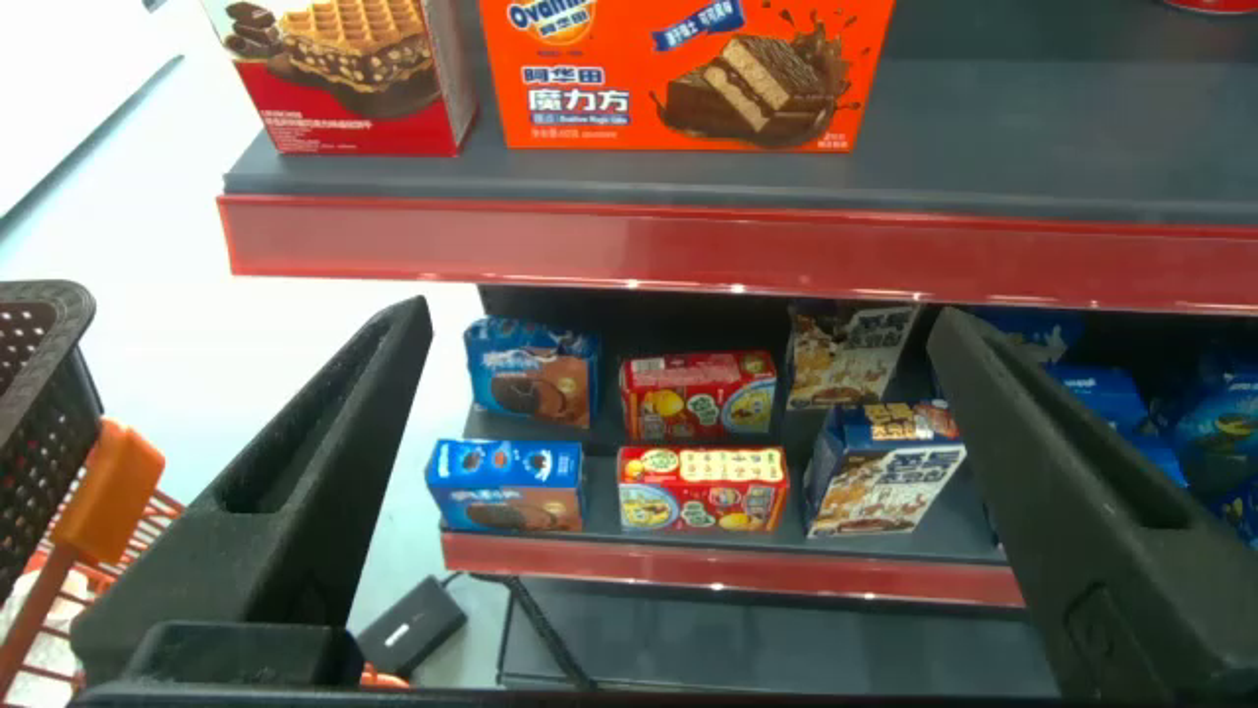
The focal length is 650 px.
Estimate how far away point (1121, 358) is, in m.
0.64
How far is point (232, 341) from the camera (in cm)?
139.6
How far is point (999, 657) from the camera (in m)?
0.84
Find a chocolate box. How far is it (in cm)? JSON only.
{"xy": [350, 69], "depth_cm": 28.4}
